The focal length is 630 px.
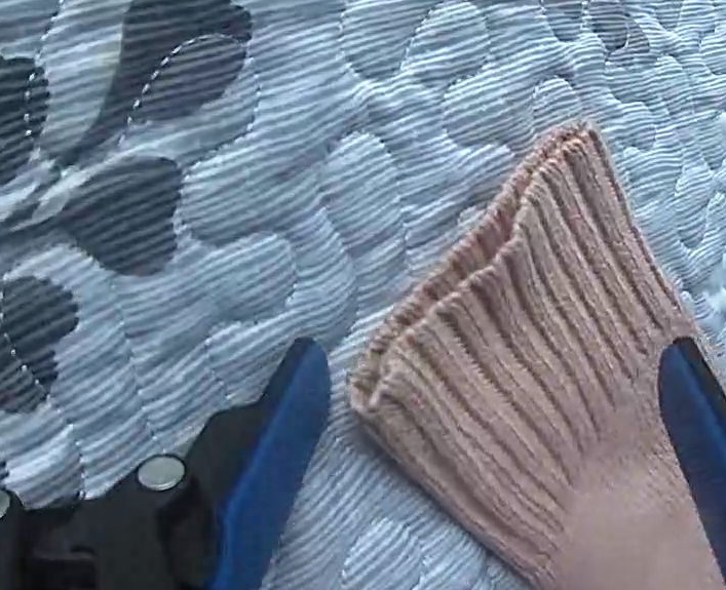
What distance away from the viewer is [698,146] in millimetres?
230

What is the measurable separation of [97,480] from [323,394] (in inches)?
2.01

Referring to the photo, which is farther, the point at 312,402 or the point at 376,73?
the point at 376,73

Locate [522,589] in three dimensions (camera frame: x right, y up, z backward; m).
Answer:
(0.045, -0.094, -0.178)

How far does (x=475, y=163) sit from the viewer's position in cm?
16.7

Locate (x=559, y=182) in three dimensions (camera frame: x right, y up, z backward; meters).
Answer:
(0.058, 0.033, -0.177)

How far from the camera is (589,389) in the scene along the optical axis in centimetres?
19.5

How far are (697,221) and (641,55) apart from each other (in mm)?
73

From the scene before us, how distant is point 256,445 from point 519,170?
116mm

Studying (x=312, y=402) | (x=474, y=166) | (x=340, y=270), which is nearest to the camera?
(x=312, y=402)

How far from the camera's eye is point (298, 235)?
139 millimetres

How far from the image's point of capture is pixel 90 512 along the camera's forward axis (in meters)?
0.077

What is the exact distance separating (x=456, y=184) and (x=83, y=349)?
10.2cm

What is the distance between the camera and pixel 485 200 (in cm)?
16.9

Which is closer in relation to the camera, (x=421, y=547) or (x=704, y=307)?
(x=421, y=547)

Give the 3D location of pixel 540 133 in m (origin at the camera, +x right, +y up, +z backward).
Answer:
(0.053, 0.048, -0.180)

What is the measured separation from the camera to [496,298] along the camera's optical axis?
170mm

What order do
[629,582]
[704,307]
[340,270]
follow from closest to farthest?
[340,270]
[629,582]
[704,307]

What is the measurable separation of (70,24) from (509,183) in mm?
122

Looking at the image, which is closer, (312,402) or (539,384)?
(312,402)

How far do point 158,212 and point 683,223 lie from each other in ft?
0.648

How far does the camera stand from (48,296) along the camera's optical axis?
0.108 metres

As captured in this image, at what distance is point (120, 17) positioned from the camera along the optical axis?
0.356 ft
